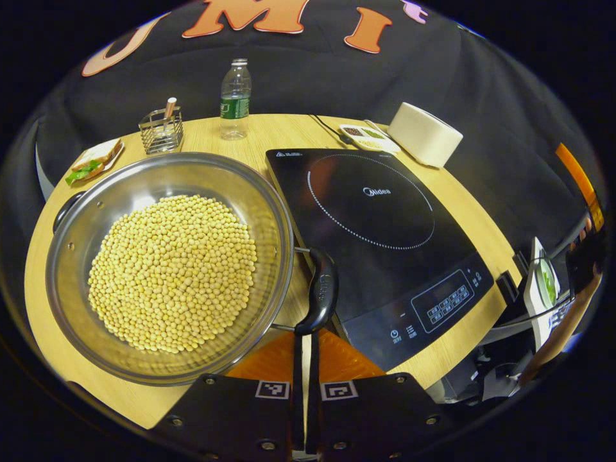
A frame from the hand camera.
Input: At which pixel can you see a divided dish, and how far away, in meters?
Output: (367, 136), 0.48 metres
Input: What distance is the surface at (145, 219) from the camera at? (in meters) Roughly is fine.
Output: 0.19 metres
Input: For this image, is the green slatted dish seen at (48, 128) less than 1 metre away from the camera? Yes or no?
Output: I don't see a green slatted dish.
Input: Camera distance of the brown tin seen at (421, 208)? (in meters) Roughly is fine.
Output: The camera can't see the brown tin from here.
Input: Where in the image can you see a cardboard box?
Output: I can't see the cardboard box here.
